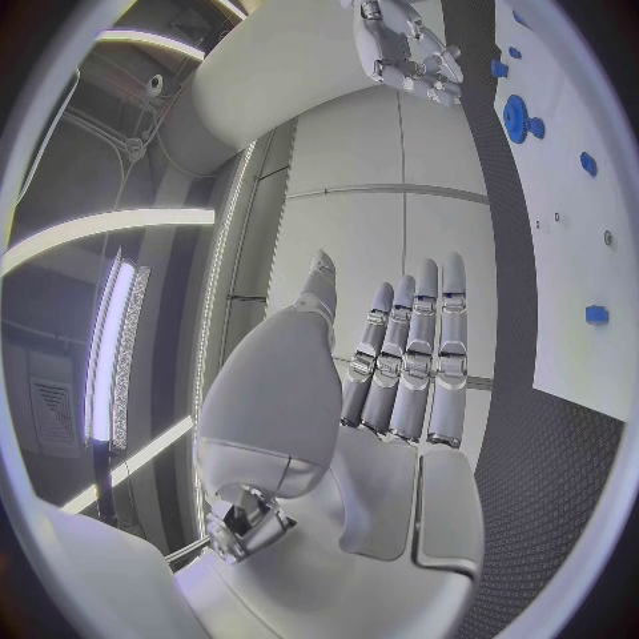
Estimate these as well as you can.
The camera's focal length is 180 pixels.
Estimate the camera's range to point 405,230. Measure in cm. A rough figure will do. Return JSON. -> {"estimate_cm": 97}
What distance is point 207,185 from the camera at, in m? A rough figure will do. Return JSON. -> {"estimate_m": 1.83}
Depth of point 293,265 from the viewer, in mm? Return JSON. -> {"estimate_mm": 1282}
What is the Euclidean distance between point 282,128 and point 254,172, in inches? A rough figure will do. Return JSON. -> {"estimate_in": 26}
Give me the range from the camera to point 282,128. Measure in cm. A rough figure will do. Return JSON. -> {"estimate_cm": 199}
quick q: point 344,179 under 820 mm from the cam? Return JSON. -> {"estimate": false}
